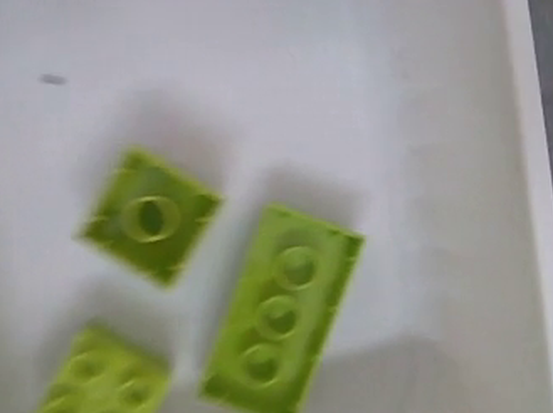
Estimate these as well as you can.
Does the green lego located at [303, 257] stay within the width that fits between gripper fingers opened to 2cm? Reply YES or NO. -> NO
For reaching the white tub located at [296, 20], does the green lego located at [303, 257] go up or down in the picture? -> up
